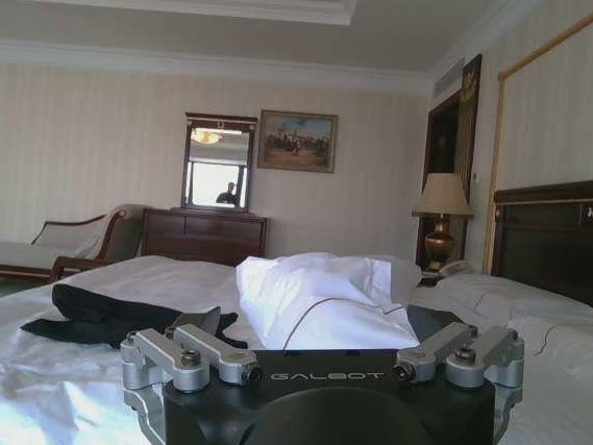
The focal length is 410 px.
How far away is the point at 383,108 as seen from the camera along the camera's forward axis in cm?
428.5

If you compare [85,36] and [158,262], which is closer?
[158,262]

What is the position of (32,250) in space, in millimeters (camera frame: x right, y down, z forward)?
(-2464, 263, 3790)

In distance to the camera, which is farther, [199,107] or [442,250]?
[199,107]

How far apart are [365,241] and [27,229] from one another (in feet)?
11.712

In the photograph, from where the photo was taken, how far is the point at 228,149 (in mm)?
4248

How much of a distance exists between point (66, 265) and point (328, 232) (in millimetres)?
2593

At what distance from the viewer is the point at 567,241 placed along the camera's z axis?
6.219 feet

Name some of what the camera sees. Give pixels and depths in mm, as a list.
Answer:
- T-shirt (102,317): 997 mm

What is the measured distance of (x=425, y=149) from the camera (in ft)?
14.038

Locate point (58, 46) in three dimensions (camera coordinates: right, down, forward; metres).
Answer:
(-2.483, -1.842, 4.225)

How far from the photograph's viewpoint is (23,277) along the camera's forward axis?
4045mm

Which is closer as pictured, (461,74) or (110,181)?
(461,74)

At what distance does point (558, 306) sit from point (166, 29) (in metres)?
3.639

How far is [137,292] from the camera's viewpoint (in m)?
1.484

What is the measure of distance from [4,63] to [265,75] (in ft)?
9.029

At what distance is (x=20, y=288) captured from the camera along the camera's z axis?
3.844 meters

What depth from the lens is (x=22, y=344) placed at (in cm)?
88.4
